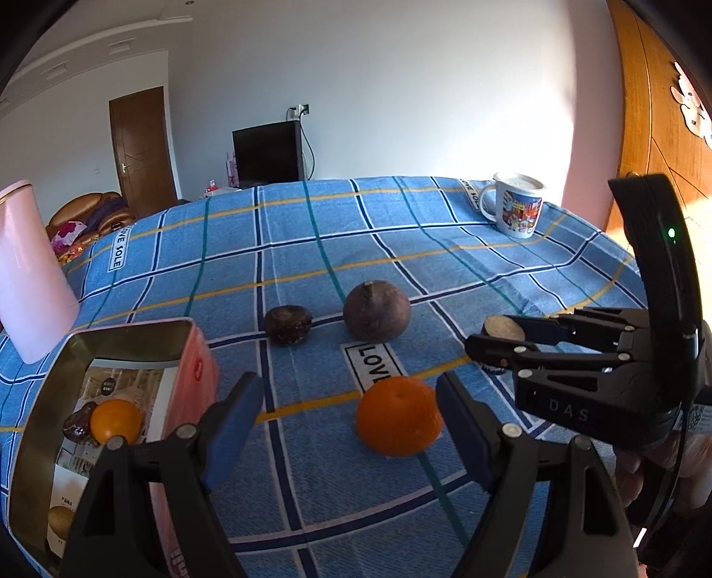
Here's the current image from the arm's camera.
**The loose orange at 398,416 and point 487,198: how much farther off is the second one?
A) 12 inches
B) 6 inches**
A)

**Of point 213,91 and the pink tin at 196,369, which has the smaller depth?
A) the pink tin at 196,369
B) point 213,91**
A)

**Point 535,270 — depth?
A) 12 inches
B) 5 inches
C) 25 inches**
A)

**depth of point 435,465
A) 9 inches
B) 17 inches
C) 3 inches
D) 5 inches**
D)

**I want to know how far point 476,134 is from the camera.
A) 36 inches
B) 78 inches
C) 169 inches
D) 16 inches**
A)

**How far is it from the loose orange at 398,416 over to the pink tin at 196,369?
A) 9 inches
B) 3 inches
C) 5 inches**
C)

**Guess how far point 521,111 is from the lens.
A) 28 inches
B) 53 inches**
A)

